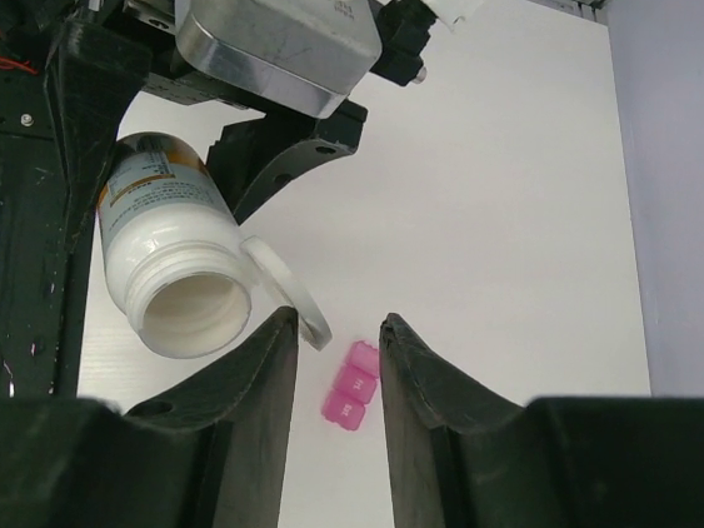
The range from the camera to point column 308, row 285 is fifty-two centimetres.
The z-distance from the camera to point column 388, row 202 is fifty-seven centimetres.
The vector from point column 111, row 28 to point column 308, row 285 has a length of thirty-seven centimetres.
Of point column 71, row 81 and point column 86, row 138, the camera is farther from point column 86, row 138.
The depth of point column 193, row 304 is sixteen centimetres.
Of point column 344, row 494 and point column 111, row 28, the camera is closer to point column 111, row 28.
